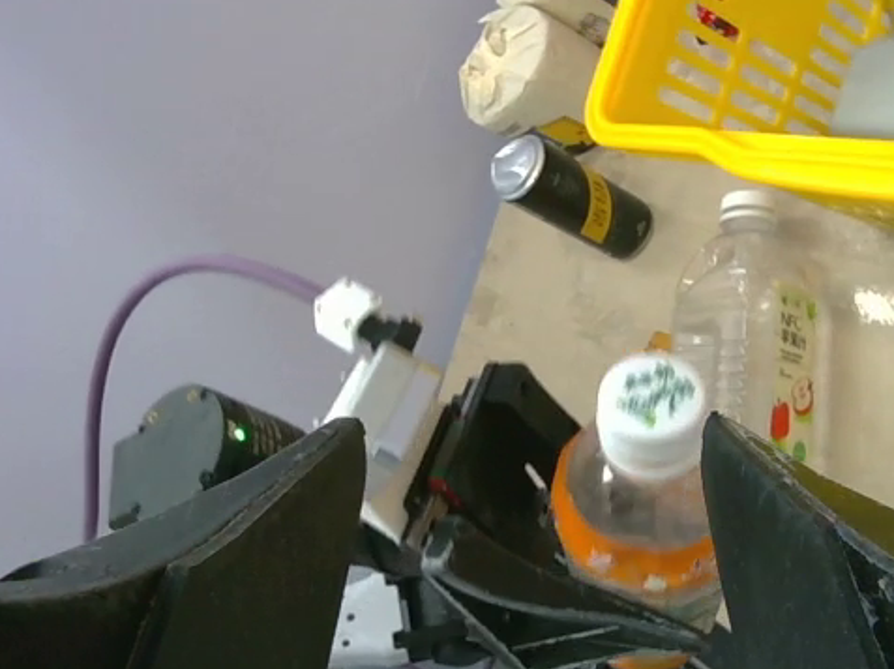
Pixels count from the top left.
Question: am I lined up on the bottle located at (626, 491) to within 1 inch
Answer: no

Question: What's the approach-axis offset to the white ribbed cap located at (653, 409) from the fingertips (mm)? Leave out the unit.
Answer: 30

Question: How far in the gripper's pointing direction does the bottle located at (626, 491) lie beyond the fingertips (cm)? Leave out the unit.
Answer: 2.8

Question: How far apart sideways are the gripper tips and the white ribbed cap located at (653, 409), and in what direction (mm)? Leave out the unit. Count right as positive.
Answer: +32

